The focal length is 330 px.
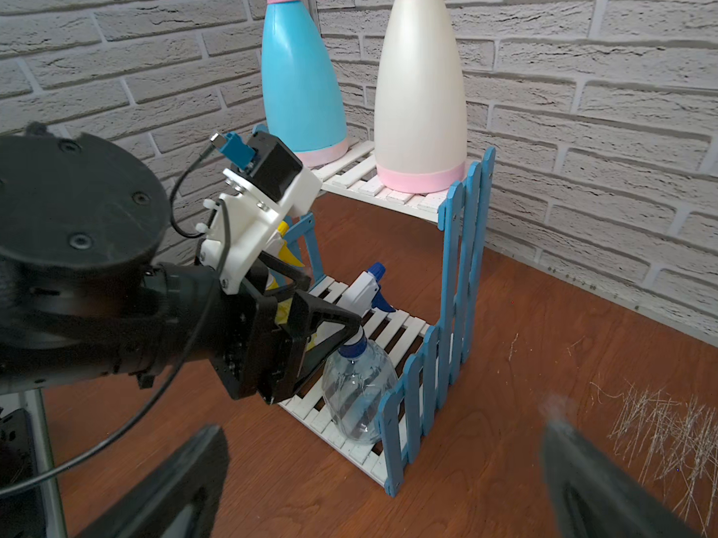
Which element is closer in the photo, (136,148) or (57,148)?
(57,148)

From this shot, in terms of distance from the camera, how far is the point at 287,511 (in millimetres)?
381

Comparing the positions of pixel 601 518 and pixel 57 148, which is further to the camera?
pixel 57 148

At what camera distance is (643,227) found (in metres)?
0.470

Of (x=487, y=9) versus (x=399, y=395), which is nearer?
(x=399, y=395)

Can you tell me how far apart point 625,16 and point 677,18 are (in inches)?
2.11

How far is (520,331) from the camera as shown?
1.692 feet

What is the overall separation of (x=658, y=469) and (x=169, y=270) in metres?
0.517

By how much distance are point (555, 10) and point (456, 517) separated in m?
0.612

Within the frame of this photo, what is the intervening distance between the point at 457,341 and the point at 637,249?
13.61 inches

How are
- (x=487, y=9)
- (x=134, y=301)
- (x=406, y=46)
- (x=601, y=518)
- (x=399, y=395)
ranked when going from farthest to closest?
1. (x=487, y=9)
2. (x=399, y=395)
3. (x=406, y=46)
4. (x=134, y=301)
5. (x=601, y=518)

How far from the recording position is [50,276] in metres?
0.132

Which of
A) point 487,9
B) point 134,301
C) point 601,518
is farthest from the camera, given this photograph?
point 487,9

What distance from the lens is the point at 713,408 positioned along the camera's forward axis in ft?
1.283

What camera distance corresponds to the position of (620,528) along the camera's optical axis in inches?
2.50

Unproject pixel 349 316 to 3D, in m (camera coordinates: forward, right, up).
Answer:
(0.277, -0.007, -0.036)

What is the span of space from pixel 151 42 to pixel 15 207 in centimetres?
66.6

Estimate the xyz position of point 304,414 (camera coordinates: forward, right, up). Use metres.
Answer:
(0.444, -0.068, -0.174)

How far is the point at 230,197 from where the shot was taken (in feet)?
0.714

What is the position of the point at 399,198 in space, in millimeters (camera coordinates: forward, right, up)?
(298, 37, 60)

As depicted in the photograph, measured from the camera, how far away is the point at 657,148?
414 mm

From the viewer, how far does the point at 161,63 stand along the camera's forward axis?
2.094ft

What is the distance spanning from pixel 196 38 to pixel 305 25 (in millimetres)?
486
